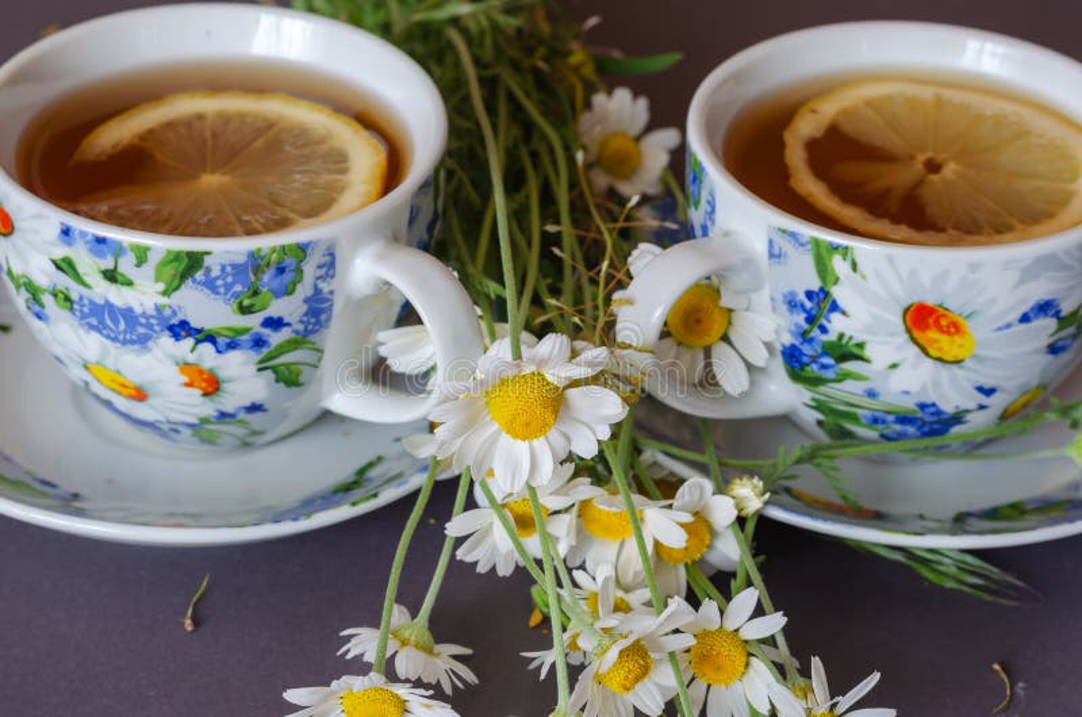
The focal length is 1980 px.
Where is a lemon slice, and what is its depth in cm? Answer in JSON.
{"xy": [231, 164], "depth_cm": 38.6}
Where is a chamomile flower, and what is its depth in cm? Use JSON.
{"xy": [526, 413], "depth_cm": 32.6}
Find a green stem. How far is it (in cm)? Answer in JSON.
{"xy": [495, 190], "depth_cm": 36.7}
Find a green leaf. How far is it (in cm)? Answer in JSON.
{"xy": [952, 571], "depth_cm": 36.5}
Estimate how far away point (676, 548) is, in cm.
34.2
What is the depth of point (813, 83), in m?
0.413
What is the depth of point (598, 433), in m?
0.329
